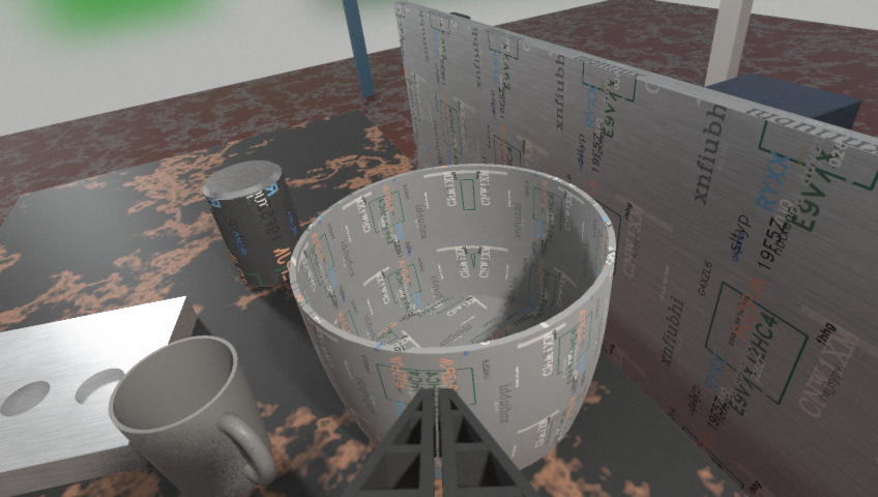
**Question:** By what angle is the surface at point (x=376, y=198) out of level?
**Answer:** 90°

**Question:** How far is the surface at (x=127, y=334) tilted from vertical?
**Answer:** 90°

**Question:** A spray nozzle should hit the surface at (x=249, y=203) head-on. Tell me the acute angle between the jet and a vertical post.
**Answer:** 90°

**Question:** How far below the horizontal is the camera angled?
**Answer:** 35°

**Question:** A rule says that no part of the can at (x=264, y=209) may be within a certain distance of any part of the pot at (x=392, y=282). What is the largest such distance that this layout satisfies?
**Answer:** 0.122 m

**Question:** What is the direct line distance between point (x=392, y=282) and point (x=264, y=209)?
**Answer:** 0.143 m

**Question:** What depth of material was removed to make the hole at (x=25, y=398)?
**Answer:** 0.015 m

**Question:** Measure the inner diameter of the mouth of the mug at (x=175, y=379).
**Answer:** 0.067 m

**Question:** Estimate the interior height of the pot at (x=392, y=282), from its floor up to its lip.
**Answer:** 0.123 m

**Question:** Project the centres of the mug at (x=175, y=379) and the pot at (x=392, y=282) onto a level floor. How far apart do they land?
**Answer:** 0.179 m

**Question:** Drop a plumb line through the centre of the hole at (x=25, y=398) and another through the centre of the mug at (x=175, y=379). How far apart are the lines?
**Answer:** 0.178 m

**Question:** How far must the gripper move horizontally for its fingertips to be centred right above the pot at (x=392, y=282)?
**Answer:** 0.161 m

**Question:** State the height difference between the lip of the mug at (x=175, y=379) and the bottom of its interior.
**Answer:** 0.080 m

